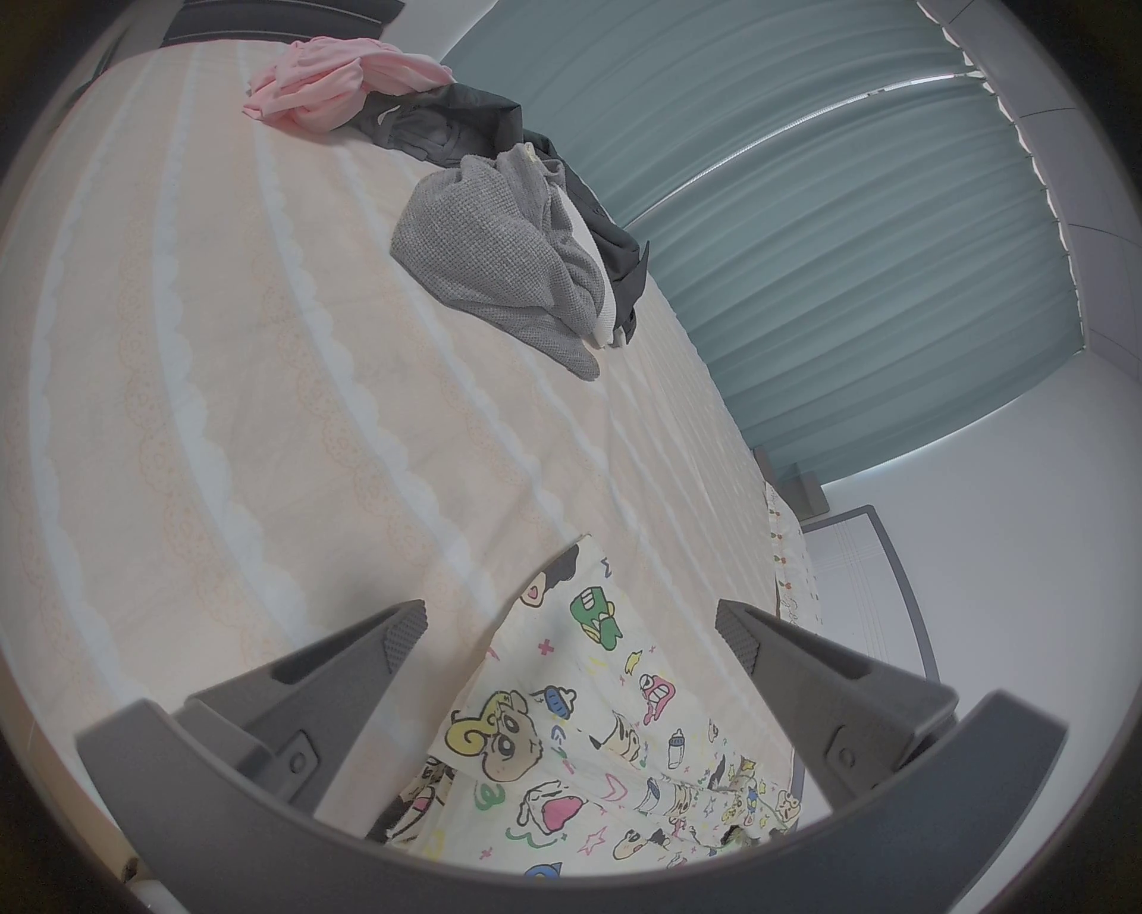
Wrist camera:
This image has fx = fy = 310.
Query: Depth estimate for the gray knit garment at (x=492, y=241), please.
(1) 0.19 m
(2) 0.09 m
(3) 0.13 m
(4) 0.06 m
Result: (1) 0.19 m
